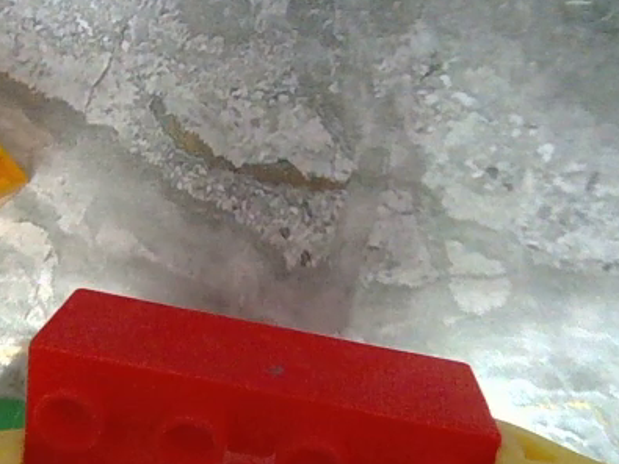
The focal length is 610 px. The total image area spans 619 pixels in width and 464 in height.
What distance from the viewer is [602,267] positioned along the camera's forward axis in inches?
4.96

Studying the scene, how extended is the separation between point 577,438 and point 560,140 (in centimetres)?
6.5

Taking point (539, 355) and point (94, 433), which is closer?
point (94, 433)

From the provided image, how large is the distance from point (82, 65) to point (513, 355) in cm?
10.3

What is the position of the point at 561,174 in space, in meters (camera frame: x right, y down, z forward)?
(0.047, -0.011, 0.120)

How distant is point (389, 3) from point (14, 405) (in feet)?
0.370

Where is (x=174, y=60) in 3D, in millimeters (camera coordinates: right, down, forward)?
(-25, -32, 111)

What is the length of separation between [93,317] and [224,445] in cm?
2.6

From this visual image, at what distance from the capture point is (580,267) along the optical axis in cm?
12.6

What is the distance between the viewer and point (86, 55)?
0.110 m

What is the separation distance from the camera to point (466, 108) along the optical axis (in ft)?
0.381

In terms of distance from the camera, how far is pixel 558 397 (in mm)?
134

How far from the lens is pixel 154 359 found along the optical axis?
0.077m

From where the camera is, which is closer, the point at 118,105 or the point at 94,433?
the point at 94,433

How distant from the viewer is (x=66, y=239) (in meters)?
0.120

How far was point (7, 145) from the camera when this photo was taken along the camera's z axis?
0.375ft
